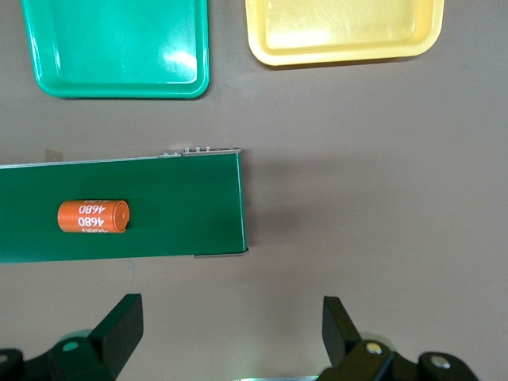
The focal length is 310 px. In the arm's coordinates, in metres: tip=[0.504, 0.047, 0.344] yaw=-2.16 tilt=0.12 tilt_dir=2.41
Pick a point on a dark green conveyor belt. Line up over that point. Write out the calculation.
Dark green conveyor belt: pixel (158, 198)
Going straight down, the gripper lands at: (250, 178)
Gap right in the picture: about -0.133 m
Gap up in the picture: about -0.014 m
Picture right, in the arm's axes = (cos(yaw), sin(yaw)) = (cos(-2.16), sin(-2.16)) = (-0.556, -0.831)
Picture up, in the arm's axes = (-sin(yaw), cos(yaw)) = (0.831, -0.556)
Move = gap right * picture right + gap up * picture up = -0.133 * (-0.556, -0.831) + (-0.014) * (0.831, -0.556) = (0.062, 0.118) m
New position = tip + move = (0.504, 0.047) + (0.062, 0.118) = (0.566, 0.165) m
Distance to move = sqrt(0.062^2 + 0.118^2) = 0.133 m
Lined up before moving (within 0.02 m)? 0.133 >= 0.02, so no
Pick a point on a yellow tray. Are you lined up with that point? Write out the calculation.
Yellow tray: pixel (341, 32)
Going straight down, the gripper lands at: (250, 178)
Gap right in the picture: about 0.135 m
Gap up in the picture: about 0.215 m
Picture right, in the arm's axes = (cos(yaw), sin(yaw)) = (cos(-2.16), sin(-2.16)) = (-0.556, -0.831)
Picture up, in the arm's axes = (-sin(yaw), cos(yaw)) = (0.831, -0.556)
Move = gap right * picture right + gap up * picture up = 0.135 * (-0.556, -0.831) + 0.215 * (0.831, -0.556) = (0.104, -0.232) m
New position = tip + move = (0.504, 0.047) + (0.104, -0.232) = (0.608, -0.185) m
Distance to move = sqrt(0.104^2 + (-0.232)^2) = 0.254 m
Lined up (within 0.02 m)? 0.254 >= 0.02, so no
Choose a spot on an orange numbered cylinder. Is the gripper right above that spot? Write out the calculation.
Orange numbered cylinder: pixel (92, 216)
Going straight down, the gripper lands at: (250, 178)
Gap right in the picture: about -0.214 m
Gap up in the picture: about -0.030 m
Picture right, in the arm's axes = (cos(yaw), sin(yaw)) = (cos(-2.16), sin(-2.16)) = (-0.556, -0.831)
Picture up, in the arm's axes = (-sin(yaw), cos(yaw)) = (0.831, -0.556)
Move = gap right * picture right + gap up * picture up = -0.214 * (-0.556, -0.831) + (-0.030) * (0.831, -0.556) = (0.094, 0.195) m
New position = tip + move = (0.504, 0.047) + (0.094, 0.195) = (0.598, 0.242) m
Distance to move = sqrt(0.094^2 + 0.195^2) = 0.216 m
Lined up (within 0.02 m)? 0.216 >= 0.02, so no
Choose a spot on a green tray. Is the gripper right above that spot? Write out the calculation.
Green tray: pixel (119, 48)
Going straight down, the gripper lands at: (250, 178)
Gap right in the picture: about -0.192 m
Gap up in the picture: about 0.200 m
Picture right, in the arm's axes = (cos(yaw), sin(yaw)) = (cos(-2.16), sin(-2.16)) = (-0.556, -0.831)
Picture up, in the arm's axes = (-sin(yaw), cos(yaw)) = (0.831, -0.556)
Move = gap right * picture right + gap up * picture up = -0.192 * (-0.556, -0.831) + 0.200 * (0.831, -0.556) = (0.273, 0.048) m
New position = tip + move = (0.504, 0.047) + (0.273, 0.048) = (0.777, 0.095) m
Distance to move = sqrt(0.273^2 + 0.048^2) = 0.277 m
Lined up (within 0.02 m)? 0.277 >= 0.02, so no
